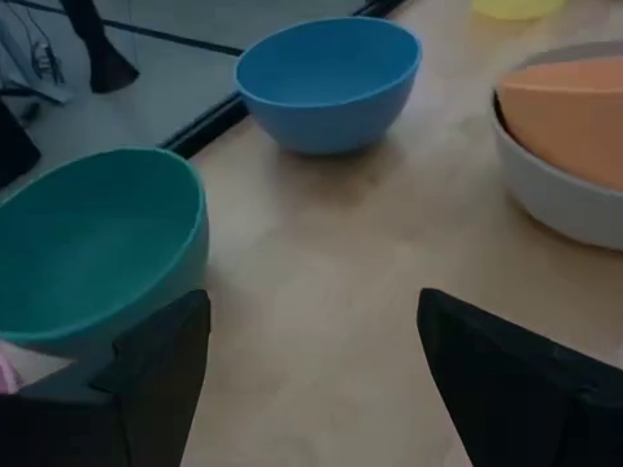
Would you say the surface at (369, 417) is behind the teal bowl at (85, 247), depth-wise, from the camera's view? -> no
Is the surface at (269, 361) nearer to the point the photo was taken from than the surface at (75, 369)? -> no
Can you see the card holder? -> no
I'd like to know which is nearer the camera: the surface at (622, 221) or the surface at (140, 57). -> surface at (622, 221)
